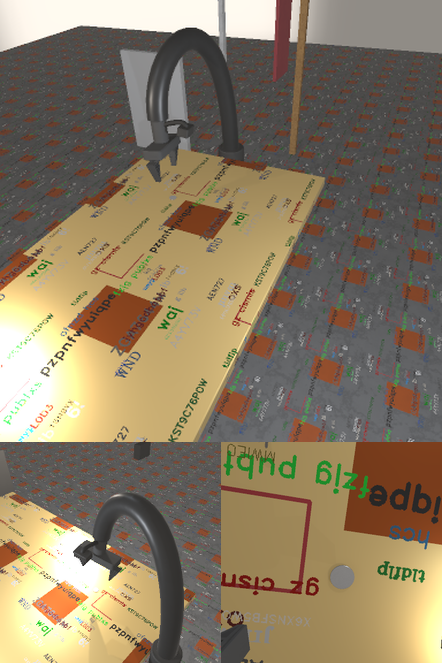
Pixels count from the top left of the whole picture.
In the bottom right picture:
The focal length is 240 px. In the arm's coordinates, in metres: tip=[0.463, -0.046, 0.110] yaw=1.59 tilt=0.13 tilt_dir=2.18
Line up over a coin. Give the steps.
Coin: at (342, 577)
Spot straight below the gripper: (342, 588)
Offset right in the picture ≈ -0.001 m
Offset up in the picture ≈ 0.010 m
Picture right, in the arm's axes = (cos(yaw), sin(yaw)) = (cos(1.59), sin(1.59)) = (-0.019, 1.000)
Picture up, in the arm's axes = (-sin(yaw), cos(yaw)) = (-1.000, -0.019)
Move = offset right × picture right + offset up × picture up = -0.001 × (-0.019, 1.000) + 0.010 × (-1.000, -0.019) = (-0.010, -0.001) m
Goal = tip + move = (0.463, -0.046) + (-0.010, -0.001) = (0.453, -0.047) m
Distance to move = √((-0.010)² + (-0.001)²) = 0.010 m
Lined up to begin with (within 0.02 m)? 0.010 < 0.02, so yes
